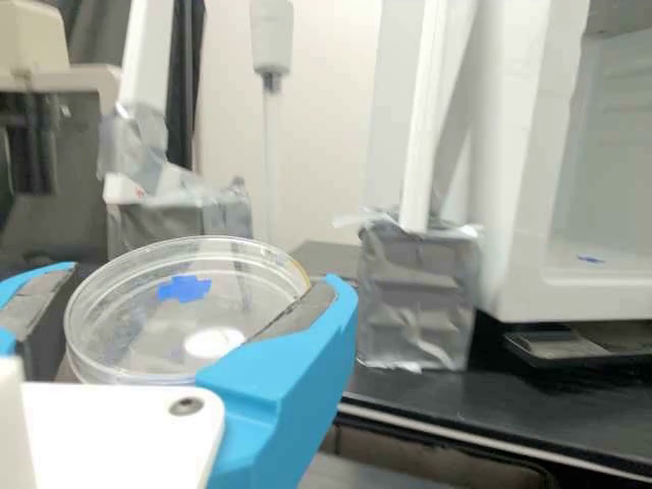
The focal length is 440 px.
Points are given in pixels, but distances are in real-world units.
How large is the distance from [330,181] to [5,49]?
80.4 centimetres

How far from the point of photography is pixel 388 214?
0.354m

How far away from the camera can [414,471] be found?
309mm

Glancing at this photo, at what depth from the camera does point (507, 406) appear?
0.314 meters

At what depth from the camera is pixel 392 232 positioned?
1.115 feet

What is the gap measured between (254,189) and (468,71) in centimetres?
96.4

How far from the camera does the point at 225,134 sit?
50.57 inches

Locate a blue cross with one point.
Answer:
(183, 289)

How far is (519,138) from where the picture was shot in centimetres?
33.8

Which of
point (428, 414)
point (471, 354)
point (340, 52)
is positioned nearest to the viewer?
point (428, 414)

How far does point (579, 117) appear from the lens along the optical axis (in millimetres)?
626

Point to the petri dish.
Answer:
(131, 326)

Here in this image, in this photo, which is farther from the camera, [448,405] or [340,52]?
[340,52]

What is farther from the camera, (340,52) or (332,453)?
(340,52)

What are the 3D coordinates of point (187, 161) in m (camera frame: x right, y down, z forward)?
(-0.408, -0.238, 1.279)

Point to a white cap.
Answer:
[214,343]

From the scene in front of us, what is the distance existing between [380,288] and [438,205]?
129mm

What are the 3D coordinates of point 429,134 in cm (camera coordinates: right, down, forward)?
(7.4, -8.1, 33.0)

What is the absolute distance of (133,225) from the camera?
42.4cm

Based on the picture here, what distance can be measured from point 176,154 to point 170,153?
0.016m
